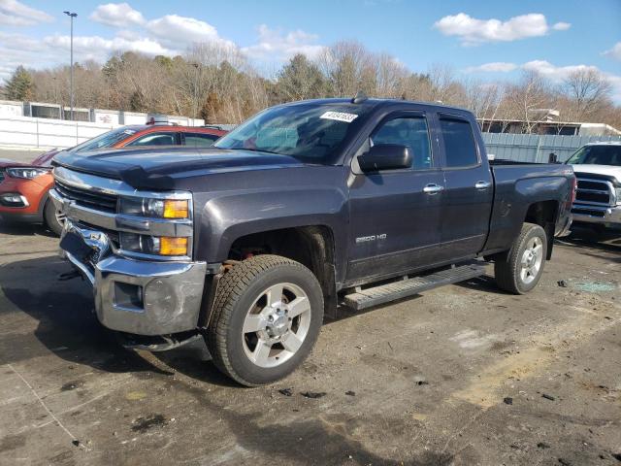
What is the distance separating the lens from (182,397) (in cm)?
338

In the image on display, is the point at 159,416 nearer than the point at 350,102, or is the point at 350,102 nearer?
the point at 159,416

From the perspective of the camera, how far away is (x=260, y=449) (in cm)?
287

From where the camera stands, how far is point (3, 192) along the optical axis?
7367 millimetres

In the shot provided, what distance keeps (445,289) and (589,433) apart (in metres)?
3.15

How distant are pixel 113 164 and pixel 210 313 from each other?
1.16m

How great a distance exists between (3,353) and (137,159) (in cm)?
181

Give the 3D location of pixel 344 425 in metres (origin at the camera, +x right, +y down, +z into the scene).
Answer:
(0.21, 1.15, 3.15)

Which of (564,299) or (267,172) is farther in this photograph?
(564,299)

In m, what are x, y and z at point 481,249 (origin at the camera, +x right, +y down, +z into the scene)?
(1.78, 0.18, 5.48)

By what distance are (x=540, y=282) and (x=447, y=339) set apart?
2853 mm

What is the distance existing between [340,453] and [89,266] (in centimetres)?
203

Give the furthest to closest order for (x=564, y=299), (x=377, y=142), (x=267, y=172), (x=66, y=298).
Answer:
1. (x=564, y=299)
2. (x=66, y=298)
3. (x=377, y=142)
4. (x=267, y=172)

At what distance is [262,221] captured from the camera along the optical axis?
3330 millimetres

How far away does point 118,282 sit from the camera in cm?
310

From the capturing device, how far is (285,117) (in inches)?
183

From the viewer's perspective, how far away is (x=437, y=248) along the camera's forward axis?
15.7 feet

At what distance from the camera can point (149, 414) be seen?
317 cm

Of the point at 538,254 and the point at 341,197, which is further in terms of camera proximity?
the point at 538,254

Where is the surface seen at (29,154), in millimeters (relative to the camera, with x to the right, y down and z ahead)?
(-14541, -4043, 27203)

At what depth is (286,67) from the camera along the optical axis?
167 feet

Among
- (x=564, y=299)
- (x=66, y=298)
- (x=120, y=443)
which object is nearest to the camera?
(x=120, y=443)

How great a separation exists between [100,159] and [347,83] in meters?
40.4
